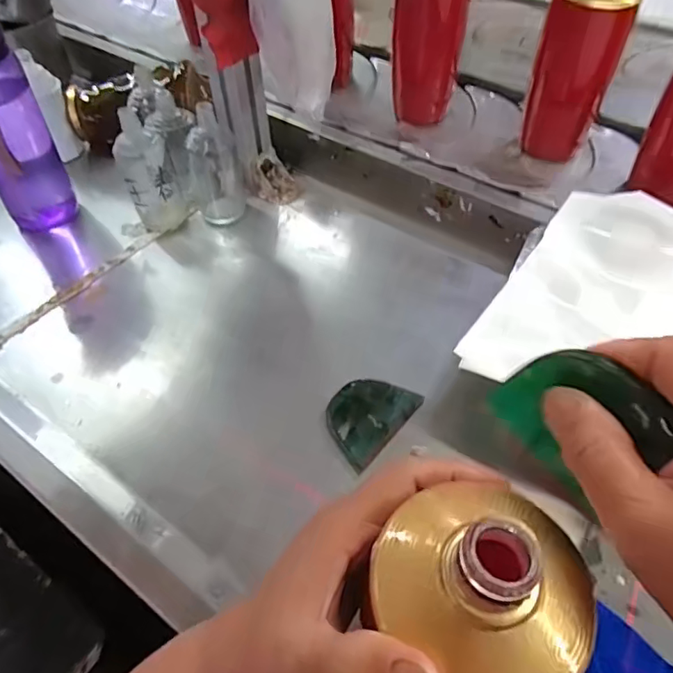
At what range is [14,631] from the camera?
46.9cm

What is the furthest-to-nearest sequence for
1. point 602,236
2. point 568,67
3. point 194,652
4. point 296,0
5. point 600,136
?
point 600,136
point 568,67
point 602,236
point 296,0
point 194,652

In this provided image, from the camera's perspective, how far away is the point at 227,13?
0.496 meters

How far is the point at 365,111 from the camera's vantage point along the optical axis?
26.95 inches

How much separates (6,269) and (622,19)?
4.323 ft

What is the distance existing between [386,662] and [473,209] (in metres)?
0.490

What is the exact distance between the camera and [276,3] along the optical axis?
421mm

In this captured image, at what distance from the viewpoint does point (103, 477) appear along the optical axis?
0.403 metres

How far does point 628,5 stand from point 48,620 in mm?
767

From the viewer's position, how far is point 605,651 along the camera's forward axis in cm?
27.6

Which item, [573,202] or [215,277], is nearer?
[573,202]

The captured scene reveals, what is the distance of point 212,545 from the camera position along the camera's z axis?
0.370 metres

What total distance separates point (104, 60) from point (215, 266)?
1.537 feet

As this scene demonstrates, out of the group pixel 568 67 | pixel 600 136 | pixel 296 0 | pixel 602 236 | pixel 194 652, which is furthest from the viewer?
pixel 600 136

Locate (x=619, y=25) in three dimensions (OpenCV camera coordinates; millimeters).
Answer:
(269, -295, 507)

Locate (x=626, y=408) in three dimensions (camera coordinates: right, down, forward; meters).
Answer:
(0.107, 0.027, 0.198)

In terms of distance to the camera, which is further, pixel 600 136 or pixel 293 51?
pixel 600 136

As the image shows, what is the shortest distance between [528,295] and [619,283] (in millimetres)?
94

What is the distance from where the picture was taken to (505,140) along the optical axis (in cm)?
65.8

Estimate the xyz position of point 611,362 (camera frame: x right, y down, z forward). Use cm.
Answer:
(10.4, 1.0, 20.3)

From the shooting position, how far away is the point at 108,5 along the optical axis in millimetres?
935

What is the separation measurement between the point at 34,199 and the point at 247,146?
0.752 feet

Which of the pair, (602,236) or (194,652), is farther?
(602,236)
